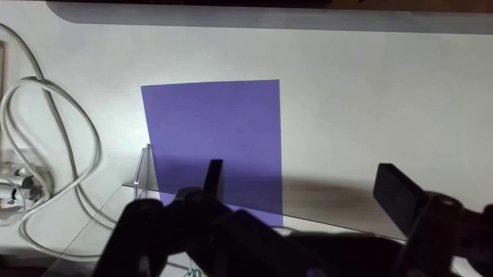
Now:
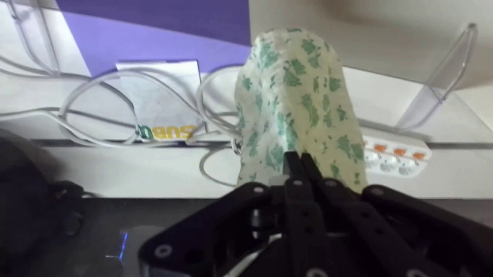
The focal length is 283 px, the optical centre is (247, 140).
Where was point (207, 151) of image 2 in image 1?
out of view
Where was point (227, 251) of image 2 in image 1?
on the gripper
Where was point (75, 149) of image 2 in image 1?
out of view
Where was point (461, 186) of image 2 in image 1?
out of view
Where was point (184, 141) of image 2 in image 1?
out of view
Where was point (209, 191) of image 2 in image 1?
out of view
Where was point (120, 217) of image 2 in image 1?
out of view
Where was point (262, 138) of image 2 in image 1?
out of view
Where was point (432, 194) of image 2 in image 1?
out of view
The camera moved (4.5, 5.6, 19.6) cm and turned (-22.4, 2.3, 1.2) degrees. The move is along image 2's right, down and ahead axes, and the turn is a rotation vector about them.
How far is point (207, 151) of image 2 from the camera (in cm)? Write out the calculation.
In image 1: out of view, so can't triangulate
Depth by eye ≈ 56.3 cm
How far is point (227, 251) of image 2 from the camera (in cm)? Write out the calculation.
In image 1: it moves with the camera, so can't triangulate
Depth by eye ≈ 10.5 cm
